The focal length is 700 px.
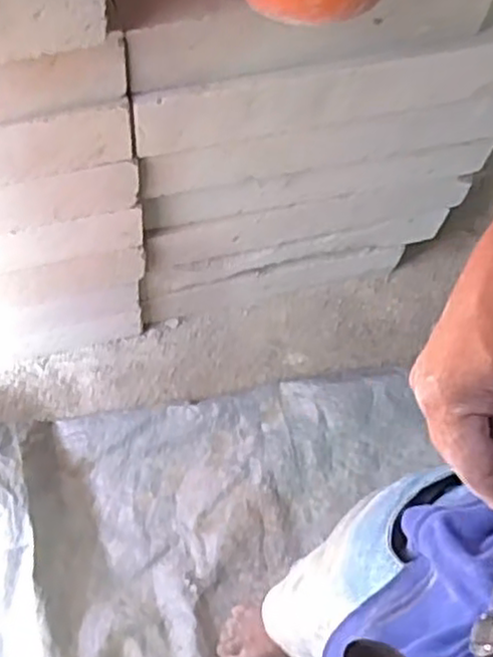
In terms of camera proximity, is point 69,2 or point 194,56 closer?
point 69,2

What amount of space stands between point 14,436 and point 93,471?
161 mm

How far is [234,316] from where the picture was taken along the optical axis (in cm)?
146.2

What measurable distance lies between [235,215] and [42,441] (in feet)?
1.747

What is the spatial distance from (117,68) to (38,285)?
425mm

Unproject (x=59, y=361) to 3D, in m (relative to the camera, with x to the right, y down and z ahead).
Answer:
(-0.375, 0.065, 1.352)

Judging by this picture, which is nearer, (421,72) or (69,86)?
(69,86)

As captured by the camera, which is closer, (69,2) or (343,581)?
(343,581)

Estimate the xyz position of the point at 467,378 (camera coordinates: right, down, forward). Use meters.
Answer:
(0.103, 0.024, 0.354)

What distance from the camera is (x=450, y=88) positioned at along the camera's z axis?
106.9cm

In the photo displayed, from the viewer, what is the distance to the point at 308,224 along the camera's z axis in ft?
4.171

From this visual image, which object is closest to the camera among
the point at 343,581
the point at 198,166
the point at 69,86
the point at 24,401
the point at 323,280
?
the point at 343,581

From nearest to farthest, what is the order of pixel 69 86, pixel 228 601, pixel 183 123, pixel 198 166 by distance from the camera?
pixel 69 86
pixel 183 123
pixel 198 166
pixel 228 601

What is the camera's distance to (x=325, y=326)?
147.0 centimetres

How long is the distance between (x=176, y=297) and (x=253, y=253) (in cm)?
17.4

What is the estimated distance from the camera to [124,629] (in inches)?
44.00

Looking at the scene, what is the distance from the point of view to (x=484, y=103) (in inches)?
44.24

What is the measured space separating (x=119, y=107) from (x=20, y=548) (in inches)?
27.91

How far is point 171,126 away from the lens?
947 millimetres

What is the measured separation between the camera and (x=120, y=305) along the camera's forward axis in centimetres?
128.0

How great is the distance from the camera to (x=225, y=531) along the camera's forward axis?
3.923 feet

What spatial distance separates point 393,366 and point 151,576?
0.619m

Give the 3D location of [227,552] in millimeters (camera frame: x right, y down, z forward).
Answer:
(-36, 377, 1182)
